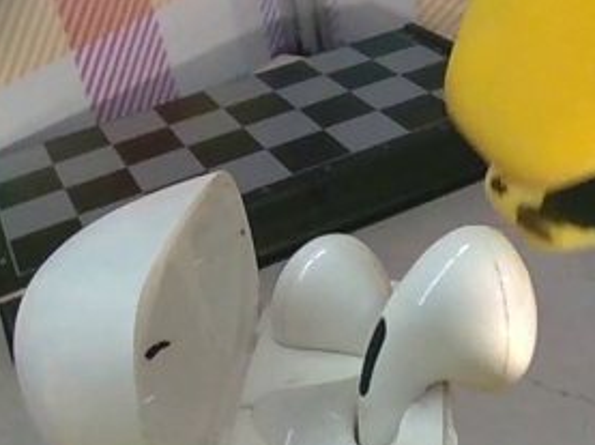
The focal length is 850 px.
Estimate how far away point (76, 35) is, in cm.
62.4
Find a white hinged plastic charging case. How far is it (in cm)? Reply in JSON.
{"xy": [157, 379], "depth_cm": 6.5}
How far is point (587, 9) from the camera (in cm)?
7.2
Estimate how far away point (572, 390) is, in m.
0.373
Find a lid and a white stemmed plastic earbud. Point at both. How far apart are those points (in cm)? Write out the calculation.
Lid: pixel (134, 332), depth ≈ 6.2 cm
White stemmed plastic earbud: pixel (458, 321), depth ≈ 6.9 cm
Difference across the image ≈ 2.5 cm
Depth difference = 6.9 − 6.2 = 0.7 cm
Total distance = √(difference across the image² + depth difference²) = √(2.5² + 0.7²) = 2.6 cm
